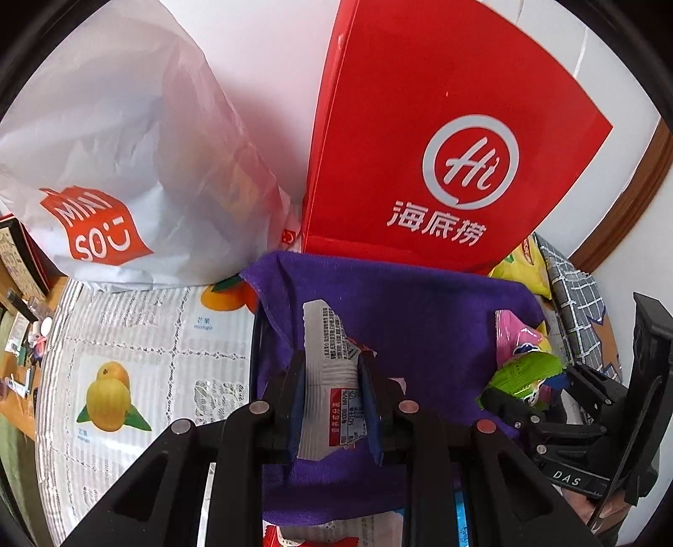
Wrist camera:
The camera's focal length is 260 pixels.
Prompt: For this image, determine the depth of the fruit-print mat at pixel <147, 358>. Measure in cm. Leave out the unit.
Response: 17.8

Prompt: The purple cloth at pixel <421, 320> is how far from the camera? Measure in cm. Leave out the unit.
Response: 25.4

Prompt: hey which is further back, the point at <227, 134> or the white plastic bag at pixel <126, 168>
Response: point at <227, 134>

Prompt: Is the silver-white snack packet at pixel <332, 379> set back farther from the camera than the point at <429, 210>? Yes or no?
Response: no

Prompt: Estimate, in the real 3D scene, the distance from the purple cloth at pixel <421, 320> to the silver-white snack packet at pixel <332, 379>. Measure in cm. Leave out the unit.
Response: 17.0

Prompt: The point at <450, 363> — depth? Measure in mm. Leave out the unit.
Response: 234

